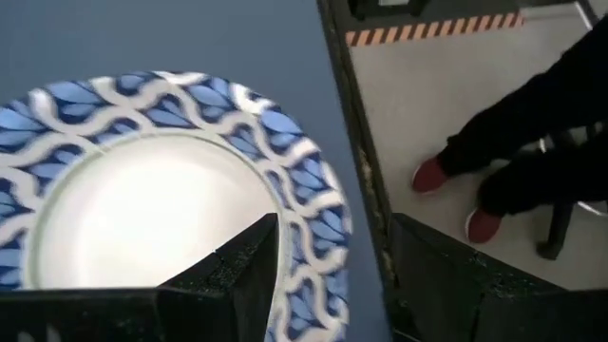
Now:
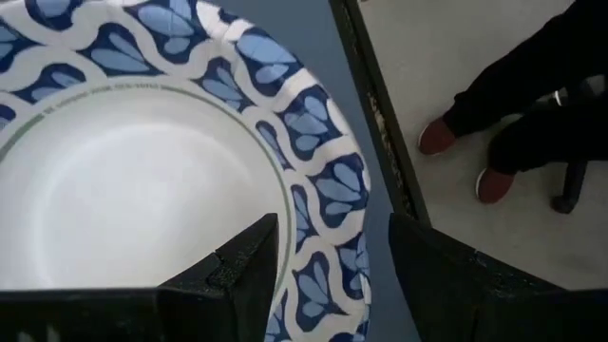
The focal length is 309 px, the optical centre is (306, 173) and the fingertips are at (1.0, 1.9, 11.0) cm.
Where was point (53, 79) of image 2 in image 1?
[115, 128]
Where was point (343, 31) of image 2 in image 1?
[339, 80]
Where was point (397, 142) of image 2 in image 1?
[380, 190]
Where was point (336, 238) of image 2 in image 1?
[323, 268]
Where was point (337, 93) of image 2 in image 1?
[329, 150]
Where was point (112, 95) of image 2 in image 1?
[155, 140]
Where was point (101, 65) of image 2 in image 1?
[153, 119]
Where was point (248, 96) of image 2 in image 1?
[262, 152]
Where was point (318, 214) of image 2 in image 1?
[309, 247]
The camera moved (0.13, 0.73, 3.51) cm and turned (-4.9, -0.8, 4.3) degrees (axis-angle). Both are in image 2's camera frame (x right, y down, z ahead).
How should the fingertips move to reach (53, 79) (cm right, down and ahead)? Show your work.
Same point in image 1: (115, 128)
Lens distortion: small
Corrected for the turn = (115, 128) rotated by (4.9, 0.8, -4.3) degrees = (114, 116)
Shift in x = 114 - 53 = 61 px
Pixels from centre = 114 - 306 = -192 px
Depth = (focal length * move right - pixels from centre * move ahead) / shift = (309 * 0.13 - (-192) * 3.51) / 61 = (40.17 - (-673.92)) / 61 = 714.09 / 61 = 11.7 cm
Right of the camera = (x - centre x) * depth / focal length = (53 - 306) * 11.7 / 309 = -9.6 cm
Down from the camera = (y - centre y) * depth / focal length = (79 - 173) * 11.7 / 309 = -3.6 cm
Offset = (right, down, depth) - fingertips = (-9.6, -3.6, 11.7) - (1.0, 1.9, 11.0) = (-10.6, -5.5, 0.7) cm
Would closing now pinch that exact spot? no
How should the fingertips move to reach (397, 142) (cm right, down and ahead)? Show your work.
Same point in image 1: (380, 190)
Lens distortion: small
Corrected for the turn = (380, 190) rotated by (4.9, 0.8, -4.3) degrees = (385, 158)
Shift in y = 158 - 142 = 16 px
Pixels from centre = 158 - 173 = -15 px
Depth = (focal length * move down - pixels from centre * move ahead) / shift = (309 * 0.73 - (-15) * 3.51) / 16 = (225.57 - (-52.65)) / 16 = 278.22 / 16 = 17.4 cm
Right of the camera = (x - centre x) * depth / focal length = (397 - 306) * 17.4 / 309 = 5.1 cm
Down from the camera = (y - centre y) * depth / focal length = (142 - 173) * 17.4 / 309 = -1.7 cm
Offset = (right, down, depth) - fingertips = (5.1, -1.7, 17.4) - (1.0, 1.9, 11.0) = (4.1, -3.6, 6.4) cm
Would closing now pinch that exact spot? no
